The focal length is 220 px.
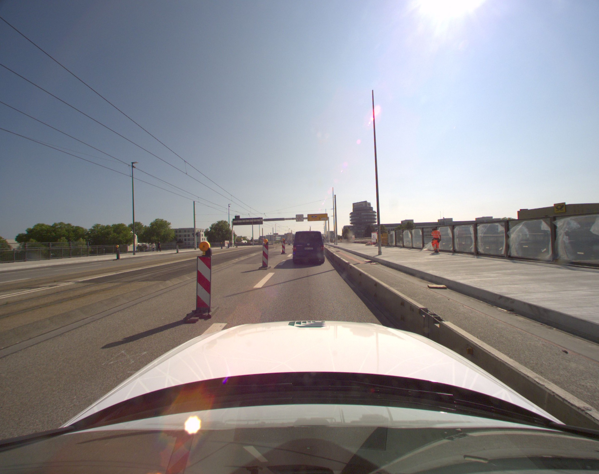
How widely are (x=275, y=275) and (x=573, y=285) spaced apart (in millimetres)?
8641

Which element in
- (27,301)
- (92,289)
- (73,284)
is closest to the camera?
(27,301)

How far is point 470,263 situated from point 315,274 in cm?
671

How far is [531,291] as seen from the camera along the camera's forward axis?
16.8 ft

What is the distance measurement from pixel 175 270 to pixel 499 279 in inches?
471

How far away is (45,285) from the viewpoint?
7268mm

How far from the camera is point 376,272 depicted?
9.55m

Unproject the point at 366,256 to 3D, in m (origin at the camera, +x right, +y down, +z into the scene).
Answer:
(4.75, 1.58, 16.96)

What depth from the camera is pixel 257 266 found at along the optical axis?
11704 mm

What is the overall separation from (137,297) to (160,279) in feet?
6.80

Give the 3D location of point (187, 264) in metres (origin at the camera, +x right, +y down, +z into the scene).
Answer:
(-6.65, 1.60, 12.81)

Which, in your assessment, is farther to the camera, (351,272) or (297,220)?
(297,220)

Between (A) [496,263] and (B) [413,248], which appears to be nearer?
(A) [496,263]

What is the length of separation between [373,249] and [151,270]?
59.2 ft

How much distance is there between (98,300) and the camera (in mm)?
5064

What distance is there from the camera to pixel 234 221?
2614 inches

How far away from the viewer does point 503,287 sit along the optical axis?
560 cm

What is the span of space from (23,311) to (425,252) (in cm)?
1765

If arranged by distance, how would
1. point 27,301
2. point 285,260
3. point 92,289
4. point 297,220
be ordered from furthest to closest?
point 297,220 > point 285,260 > point 92,289 > point 27,301

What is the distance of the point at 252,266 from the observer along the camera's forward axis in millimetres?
12154

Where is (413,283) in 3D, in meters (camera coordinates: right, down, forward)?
(3.61, 1.54, 7.37)

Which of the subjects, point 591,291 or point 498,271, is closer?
point 591,291

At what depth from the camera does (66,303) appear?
191 inches
